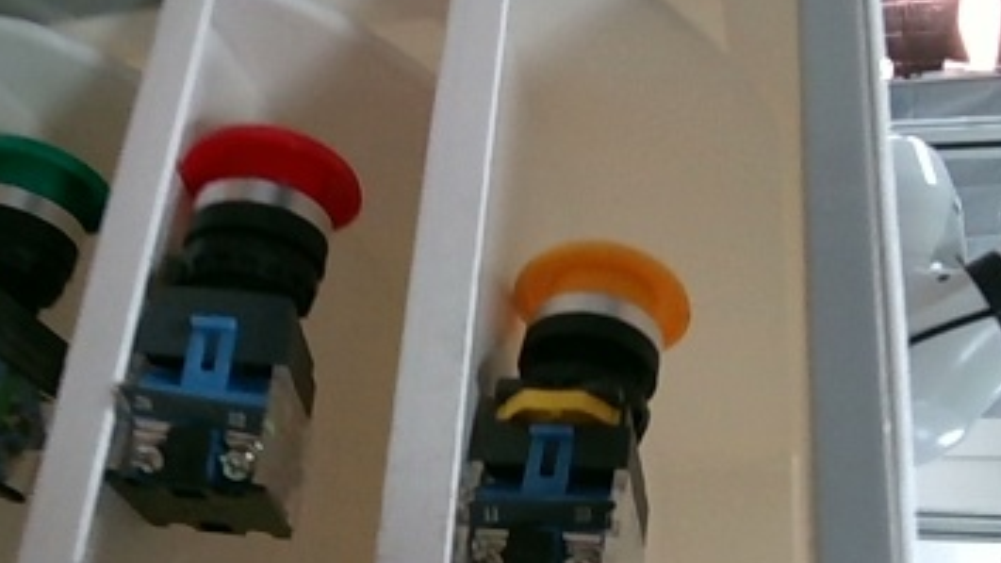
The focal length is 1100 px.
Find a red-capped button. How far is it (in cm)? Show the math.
Position in the image: (278, 154)
Endpoints: (191, 149), (359, 189)
Span in the image = √((359 - 191)² + (189 - 149)²) = 173 px
Actual span ≈ 3.5 cm
Depth = focal length · actual span / span in the image = 1100 · 3.5 / 173 = 22.3 cm
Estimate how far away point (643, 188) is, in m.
0.235
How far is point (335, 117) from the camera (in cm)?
24.6
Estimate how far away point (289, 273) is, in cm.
21.5
